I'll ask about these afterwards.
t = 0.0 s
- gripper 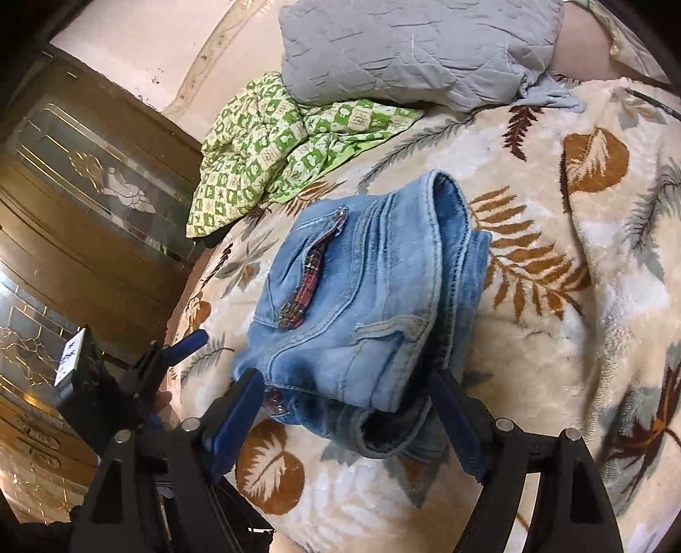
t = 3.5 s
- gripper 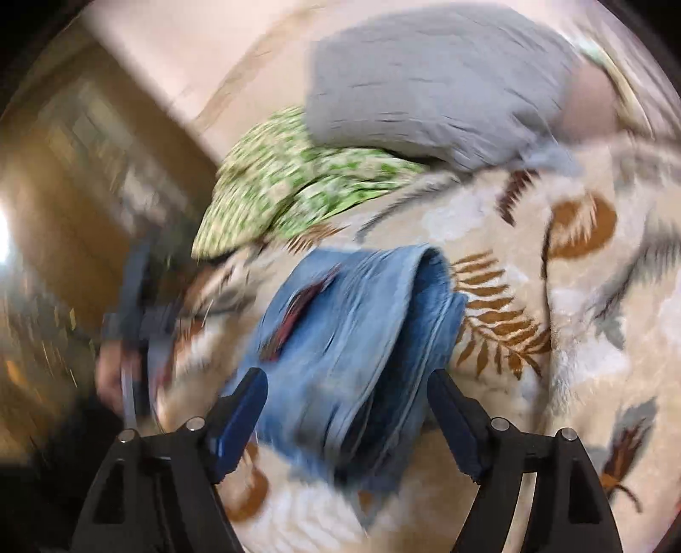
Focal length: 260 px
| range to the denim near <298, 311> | 25 centimeters |
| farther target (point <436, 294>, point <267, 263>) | point <267, 263> |
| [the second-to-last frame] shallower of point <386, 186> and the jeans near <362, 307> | the jeans near <362, 307> |
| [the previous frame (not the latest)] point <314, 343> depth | 17 centimeters |
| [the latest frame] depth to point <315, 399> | 15 centimeters |
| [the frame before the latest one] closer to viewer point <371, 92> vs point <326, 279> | point <326, 279> |
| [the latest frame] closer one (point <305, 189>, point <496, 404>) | point <496, 404> |
